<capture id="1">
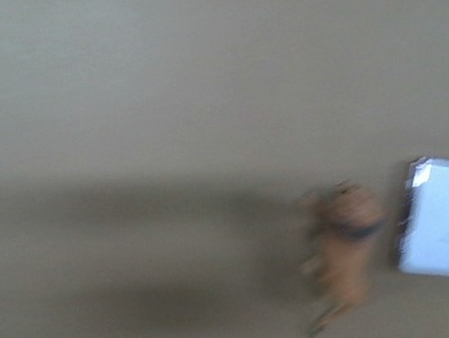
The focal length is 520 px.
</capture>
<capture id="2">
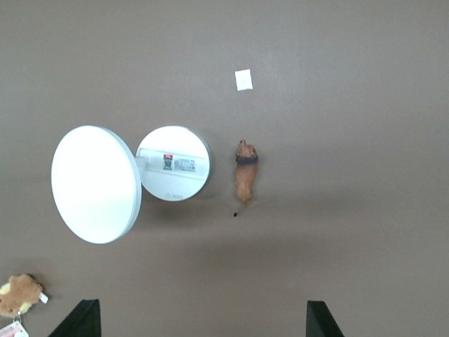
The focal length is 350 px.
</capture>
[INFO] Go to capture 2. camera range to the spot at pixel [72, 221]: 36.1 centimetres
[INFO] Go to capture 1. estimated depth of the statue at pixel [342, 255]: 36.1 centimetres
